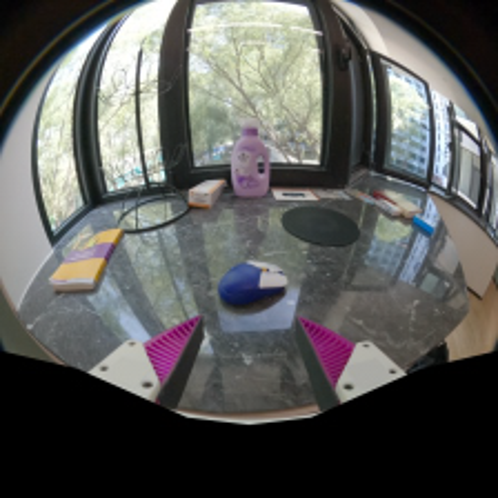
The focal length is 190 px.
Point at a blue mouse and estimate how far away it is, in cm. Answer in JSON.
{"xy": [245, 283], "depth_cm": 27.4}
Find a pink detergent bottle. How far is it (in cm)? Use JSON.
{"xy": [245, 178], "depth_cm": 61.1}
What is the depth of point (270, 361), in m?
0.21
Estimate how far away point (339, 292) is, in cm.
29.6
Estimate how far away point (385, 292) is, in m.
0.28
